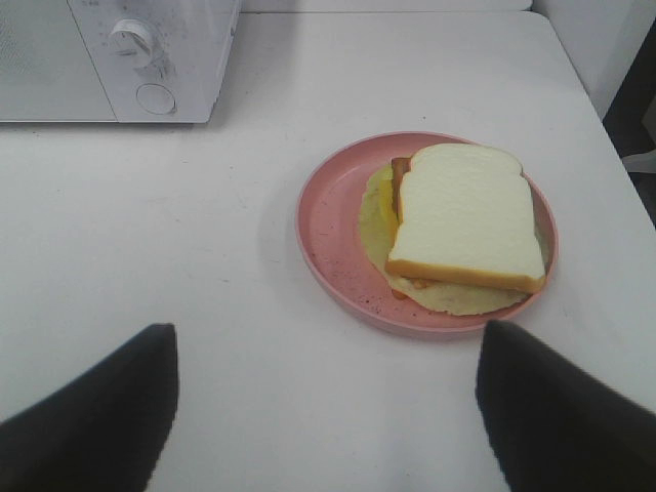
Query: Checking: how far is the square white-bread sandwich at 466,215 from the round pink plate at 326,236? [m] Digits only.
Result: 0.120
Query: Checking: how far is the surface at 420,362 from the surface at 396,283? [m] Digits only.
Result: 0.059
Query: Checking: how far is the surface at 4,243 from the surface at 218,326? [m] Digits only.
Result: 0.213
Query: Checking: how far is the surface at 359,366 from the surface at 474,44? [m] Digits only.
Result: 0.453
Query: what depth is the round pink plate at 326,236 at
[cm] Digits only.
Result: 44.2
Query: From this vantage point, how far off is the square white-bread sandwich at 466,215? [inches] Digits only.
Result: 15.4
